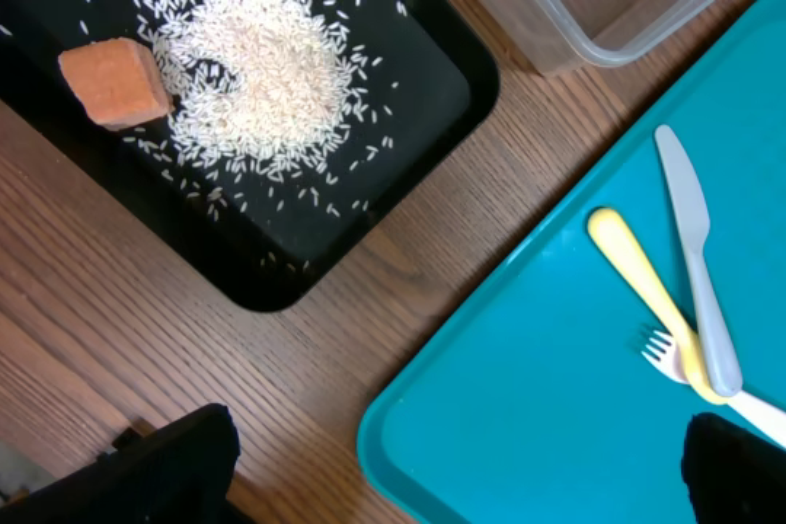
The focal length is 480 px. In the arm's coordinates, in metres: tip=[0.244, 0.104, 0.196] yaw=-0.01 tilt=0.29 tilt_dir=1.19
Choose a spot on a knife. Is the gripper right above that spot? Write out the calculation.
Knife: at (687, 198)
Going straight down, the gripper lands at: (424, 257)
Error right in the image ~ 0.166 m
Error up in the image ~ 0.038 m
Image right, in the arm's axes = (cos(yaw), sin(yaw)) = (cos(-0.01), sin(-0.01)) = (1.000, -0.010)
Image up, in the arm's axes = (-sin(yaw), cos(yaw)) = (0.010, 1.000)
Move = error right * image right + error up * image up = 0.166 * (1.000, -0.010) + 0.038 * (0.010, 1.000) = (0.166, 0.036) m
New position = tip + move = (0.244, 0.104) + (0.166, 0.036) = (0.410, 0.140) m
Distance to move = sqrt(0.166**2 + 0.036**2) = 0.170 m
Lined up (within 0.02 m)? 0.170 >= 0.02, so no
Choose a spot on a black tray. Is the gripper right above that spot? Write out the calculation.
Black tray: at (264, 252)
Going straight down, the gripper lands at: (424, 257)
Error right in the image ~ -0.096 m
Error up in the image ~ 0.004 m
Image right, in the arm's axes = (cos(yaw), sin(yaw)) = (cos(-0.01), sin(-0.01)) = (1.000, -0.010)
Image up, in the arm's axes = (-sin(yaw), cos(yaw)) = (0.010, 1.000)
Move = error right * image right + error up * image up = -0.096 * (1.000, -0.010) + 0.004 * (0.010, 1.000) = (-0.096, 0.005) m
New position = tip + move = (0.244, 0.104) + (-0.096, 0.005) = (0.148, 0.109) m
Distance to move = sqrt((-0.096)**2 + 0.005**2) = 0.096 m
Lined up (within 0.02 m)? 0.096 >= 0.02, so no
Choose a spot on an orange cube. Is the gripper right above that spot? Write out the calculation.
Orange cube: at (108, 67)
Going straight down, the gripper lands at: (424, 257)
Error right in the image ~ -0.157 m
Error up in the image ~ 0.101 m
Image right, in the arm's axes = (cos(yaw), sin(yaw)) = (cos(-0.01), sin(-0.01)) = (1.000, -0.010)
Image up, in the arm's axes = (-sin(yaw), cos(yaw)) = (0.010, 1.000)
Move = error right * image right + error up * image up = -0.157 * (1.000, -0.010) + 0.101 * (0.010, 1.000) = (-0.156, 0.103) m
New position = tip + move = (0.244, 0.104) + (-0.156, 0.103) = (0.088, 0.207) m
Distance to move = sqrt((-0.156)**2 + 0.103**2) = 0.187 m
Lined up (within 0.02 m)? 0.187 >= 0.02, so no
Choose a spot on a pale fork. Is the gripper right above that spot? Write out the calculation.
Pale fork: at (782, 427)
Going straight down, the gripper lands at: (424, 257)
Error right in the image ~ 0.254 m
Error up in the image ~ -0.124 m
Image right, in the arm's axes = (cos(yaw), sin(yaw)) = (cos(-0.01), sin(-0.01)) = (1.000, -0.010)
Image up, in the arm's axes = (-sin(yaw), cos(yaw)) = (0.010, 1.000)
Move = error right * image right + error up * image up = 0.254 * (1.000, -0.010) + (-0.124) * (0.010, 1.000) = (0.253, -0.127) m
New position = tip + move = (0.244, 0.104) + (0.253, -0.127) = (0.497, -0.023) m
Distance to move = sqrt(0.253**2 + (-0.127)**2) = 0.283 m
Lined up (within 0.02 m)? 0.283 >= 0.02, so no
